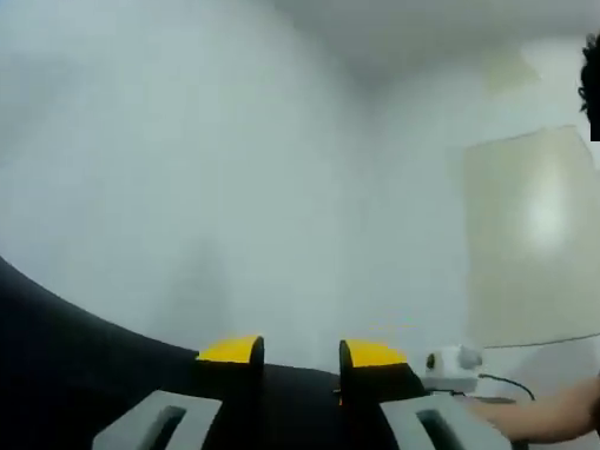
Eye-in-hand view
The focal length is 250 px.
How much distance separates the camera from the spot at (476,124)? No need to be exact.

approx. 77 centimeters

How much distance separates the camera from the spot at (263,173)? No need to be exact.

approx. 80 centimeters

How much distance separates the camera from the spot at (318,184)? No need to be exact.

approx. 97 centimeters

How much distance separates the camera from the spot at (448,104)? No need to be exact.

approx. 91 centimeters

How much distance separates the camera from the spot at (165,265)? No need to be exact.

approx. 56 centimeters

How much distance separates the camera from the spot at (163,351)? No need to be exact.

approx. 41 centimeters

